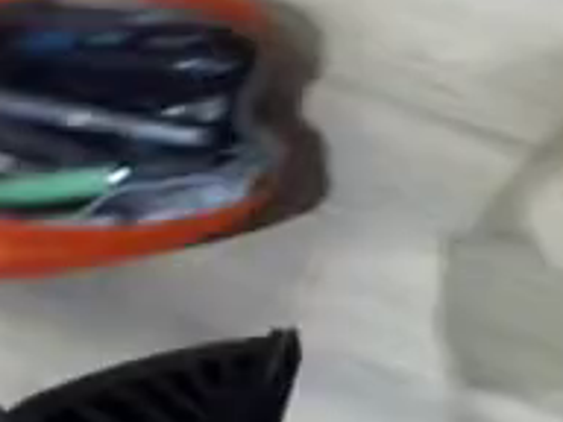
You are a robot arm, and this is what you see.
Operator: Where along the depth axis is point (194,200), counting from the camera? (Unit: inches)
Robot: 14.9 in
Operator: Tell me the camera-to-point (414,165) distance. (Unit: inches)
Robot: 16.0 in
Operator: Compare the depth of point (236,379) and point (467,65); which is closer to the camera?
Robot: point (236,379)
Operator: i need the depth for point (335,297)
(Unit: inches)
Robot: 16.5 in
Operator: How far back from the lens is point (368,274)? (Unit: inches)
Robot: 16.3 in
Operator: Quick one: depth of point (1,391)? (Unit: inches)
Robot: 18.2 in
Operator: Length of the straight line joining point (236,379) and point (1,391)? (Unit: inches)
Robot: 12.3 in
